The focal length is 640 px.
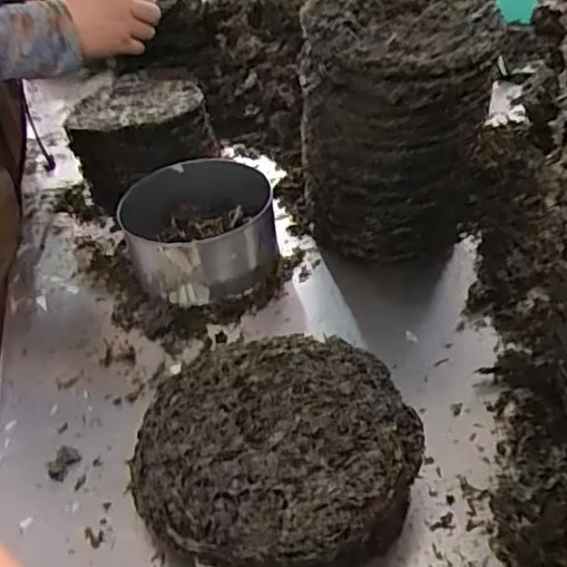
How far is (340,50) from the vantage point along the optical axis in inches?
24.86

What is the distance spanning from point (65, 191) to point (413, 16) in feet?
1.98

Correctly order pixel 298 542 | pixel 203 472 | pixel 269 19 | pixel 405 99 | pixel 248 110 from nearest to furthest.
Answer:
1. pixel 298 542
2. pixel 203 472
3. pixel 405 99
4. pixel 248 110
5. pixel 269 19

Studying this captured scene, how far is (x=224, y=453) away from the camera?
472 mm

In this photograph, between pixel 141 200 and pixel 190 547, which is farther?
pixel 141 200

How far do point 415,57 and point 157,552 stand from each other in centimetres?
50.4

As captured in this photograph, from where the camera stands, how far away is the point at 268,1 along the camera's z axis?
130.5 cm

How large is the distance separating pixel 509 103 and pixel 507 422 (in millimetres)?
687

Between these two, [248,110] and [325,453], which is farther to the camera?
[248,110]

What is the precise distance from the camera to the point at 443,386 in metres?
0.63

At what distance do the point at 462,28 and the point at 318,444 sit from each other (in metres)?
0.44

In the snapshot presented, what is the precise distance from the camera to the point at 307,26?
653 mm

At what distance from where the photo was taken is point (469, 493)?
0.53 m

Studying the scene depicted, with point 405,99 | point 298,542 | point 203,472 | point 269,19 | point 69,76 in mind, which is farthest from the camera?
point 69,76

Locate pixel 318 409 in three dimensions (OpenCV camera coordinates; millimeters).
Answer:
(28, 99, 499)

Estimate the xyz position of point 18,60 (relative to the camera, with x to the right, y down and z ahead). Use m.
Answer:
(-0.276, -0.232, 0.663)

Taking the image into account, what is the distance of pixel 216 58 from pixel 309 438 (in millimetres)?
1029

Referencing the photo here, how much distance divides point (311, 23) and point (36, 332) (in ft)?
1.57

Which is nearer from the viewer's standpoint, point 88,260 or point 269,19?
point 88,260

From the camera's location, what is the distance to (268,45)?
1.21m

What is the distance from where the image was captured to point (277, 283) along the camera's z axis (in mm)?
779

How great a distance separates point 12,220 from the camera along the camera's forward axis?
34.81 inches

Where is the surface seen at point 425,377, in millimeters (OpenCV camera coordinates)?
(142, 94, 637)
